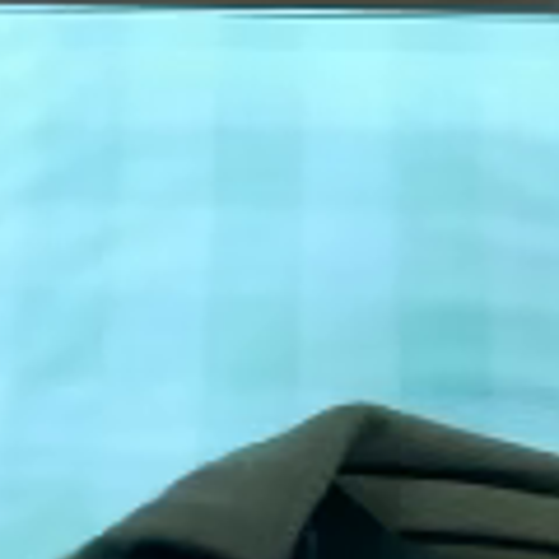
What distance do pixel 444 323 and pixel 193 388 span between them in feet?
0.338

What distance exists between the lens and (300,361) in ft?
1.442

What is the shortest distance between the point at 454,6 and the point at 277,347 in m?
0.175

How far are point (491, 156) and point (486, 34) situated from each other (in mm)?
59

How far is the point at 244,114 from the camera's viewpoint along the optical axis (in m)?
0.480

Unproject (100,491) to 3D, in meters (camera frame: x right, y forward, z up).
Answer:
(-0.068, 0.421, -0.080)

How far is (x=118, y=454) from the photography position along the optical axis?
0.426m

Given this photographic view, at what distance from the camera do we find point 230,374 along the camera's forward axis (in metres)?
0.438

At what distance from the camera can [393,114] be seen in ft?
1.573

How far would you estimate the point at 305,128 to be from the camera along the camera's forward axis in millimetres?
477

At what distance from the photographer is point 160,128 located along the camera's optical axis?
0.478 meters

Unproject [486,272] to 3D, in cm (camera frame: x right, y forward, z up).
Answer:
(8.4, 45.3, 0.3)

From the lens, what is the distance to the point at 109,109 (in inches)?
18.93

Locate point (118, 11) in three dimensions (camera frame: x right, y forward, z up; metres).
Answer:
(-0.071, 0.500, 0.118)

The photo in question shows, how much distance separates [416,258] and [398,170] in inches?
1.59

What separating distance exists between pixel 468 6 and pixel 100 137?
6.73 inches

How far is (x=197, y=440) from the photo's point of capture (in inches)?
16.85

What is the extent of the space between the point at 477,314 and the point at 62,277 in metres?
0.167
